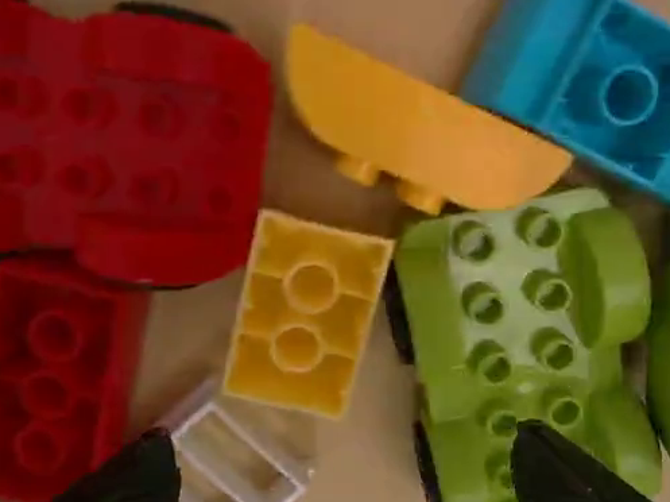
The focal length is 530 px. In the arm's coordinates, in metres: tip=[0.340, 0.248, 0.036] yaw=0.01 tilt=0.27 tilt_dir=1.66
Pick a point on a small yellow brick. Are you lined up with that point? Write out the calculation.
Small yellow brick: pixel (309, 313)
Where the gripper would land: (349, 373)
Offset right in the image ≈ -0.010 m
Offset up in the image ≈ 0.015 m
Image right, in the arm's axes = (cos(yaw), sin(yaw)) = (cos(0.01), sin(0.01)) = (1.000, 0.010)
Image up, in the arm's axes = (-sin(yaw), cos(yaw)) = (-0.010, 1.000)
Move = offset right × image right + offset up × image up = -0.010 × (1.000, 0.010) + 0.015 × (-0.010, 1.000) = (-0.010, 0.015) m
New position = tip + move = (0.340, 0.248) + (-0.010, 0.015) = (0.330, 0.263) m
Length of the move = √((-0.010)² + 0.015²) = 0.018 m
Lined up (within 0.02 m)? 0.018 < 0.02, so yes
